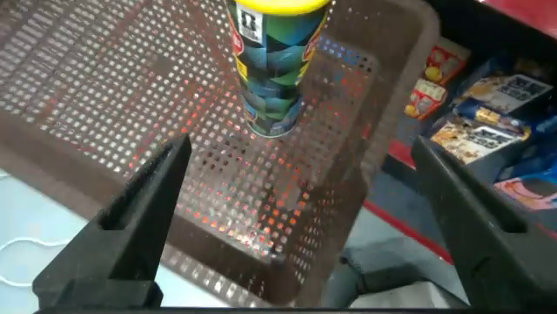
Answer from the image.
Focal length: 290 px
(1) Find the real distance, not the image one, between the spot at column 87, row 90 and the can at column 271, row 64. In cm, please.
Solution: roughly 29.1 centimeters
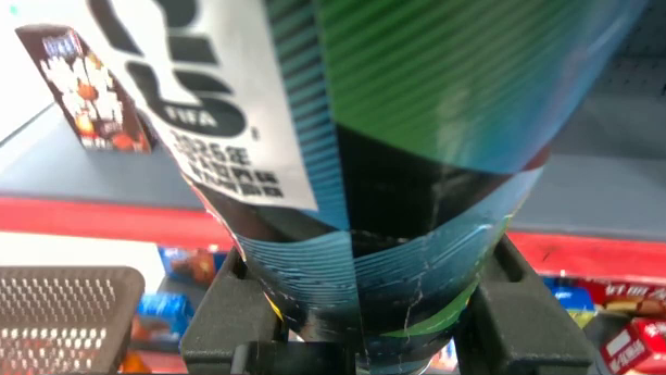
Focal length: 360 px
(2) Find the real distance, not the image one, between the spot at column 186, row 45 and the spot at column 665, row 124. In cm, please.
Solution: roughly 68.2 centimeters
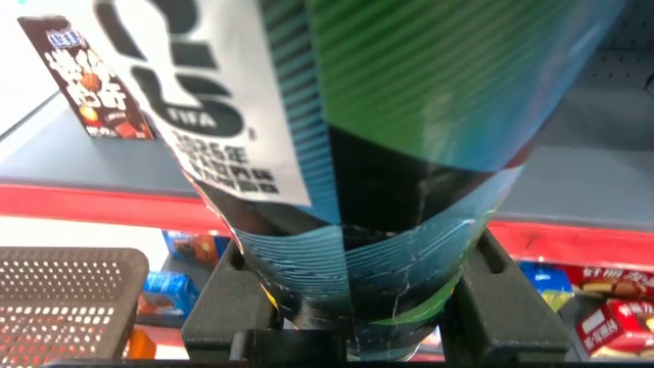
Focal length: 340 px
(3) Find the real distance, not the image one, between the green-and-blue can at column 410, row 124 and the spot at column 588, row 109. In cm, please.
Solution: roughly 60.3 centimeters
